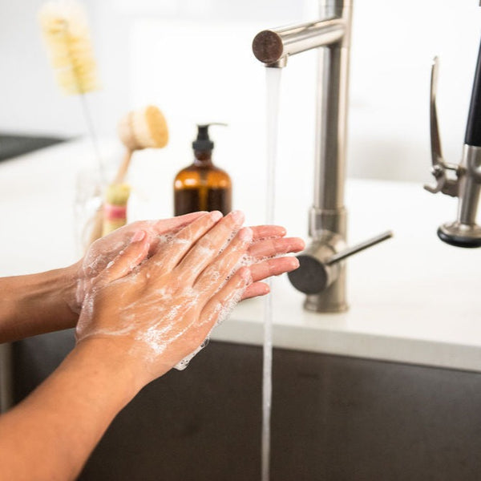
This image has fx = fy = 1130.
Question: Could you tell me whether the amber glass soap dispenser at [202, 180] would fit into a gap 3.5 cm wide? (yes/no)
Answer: No.

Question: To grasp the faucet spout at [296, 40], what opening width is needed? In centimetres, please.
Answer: 3

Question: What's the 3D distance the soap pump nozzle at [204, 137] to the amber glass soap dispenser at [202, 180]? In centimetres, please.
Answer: 5

